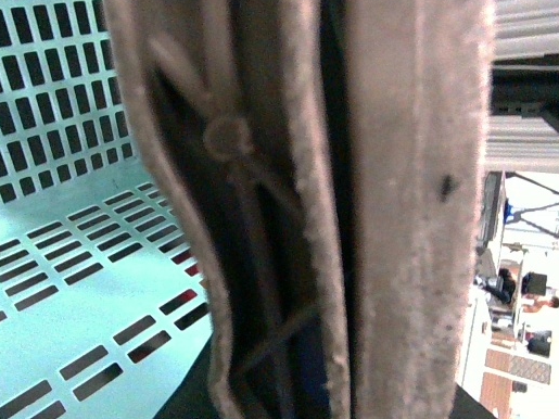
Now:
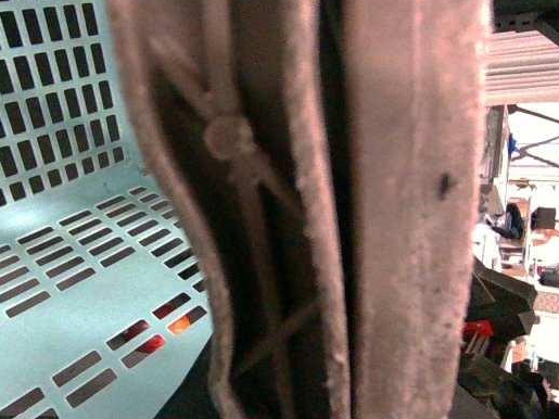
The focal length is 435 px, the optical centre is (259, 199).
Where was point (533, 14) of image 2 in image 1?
[539, 104]
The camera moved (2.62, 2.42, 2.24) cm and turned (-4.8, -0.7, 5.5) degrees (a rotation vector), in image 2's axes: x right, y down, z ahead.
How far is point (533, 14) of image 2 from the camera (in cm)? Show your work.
In image 1: (539, 104)
Lens distortion: small
With the camera's turn undone = (539, 104) rotated by (4.8, 0.7, -5.5) degrees = (541, 36)
Parallax in y = 36 - 14 = 22 px
Pixels from centre = 36 - 199 = -163 px
Depth = (focal length · move down - pixels from centre · move ahead) / parallax = (435 · 2.42 - (-163) · 2.24) / 22 = (1052.7 - (-365.12)) / 22 = 1417.82 / 22 = 64.4 cm
